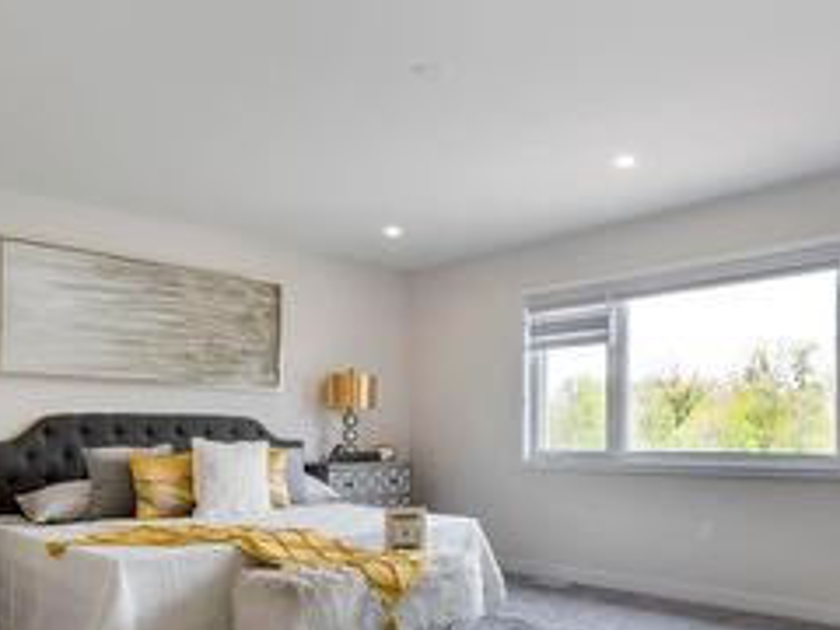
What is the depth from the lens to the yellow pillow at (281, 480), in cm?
451.2
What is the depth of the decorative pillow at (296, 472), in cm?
470.9
